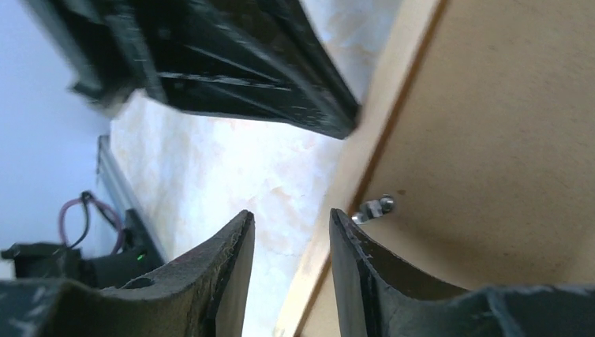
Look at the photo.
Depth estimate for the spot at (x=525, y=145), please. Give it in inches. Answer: about 4.1 in
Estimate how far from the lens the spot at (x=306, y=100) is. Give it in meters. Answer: about 0.133 m
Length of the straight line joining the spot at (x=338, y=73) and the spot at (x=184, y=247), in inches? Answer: about 11.1 in
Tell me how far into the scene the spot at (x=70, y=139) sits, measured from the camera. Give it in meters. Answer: about 0.587 m
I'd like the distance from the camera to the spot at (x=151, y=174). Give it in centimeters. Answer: about 41.9 cm
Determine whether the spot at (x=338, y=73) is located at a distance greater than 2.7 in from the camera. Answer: yes
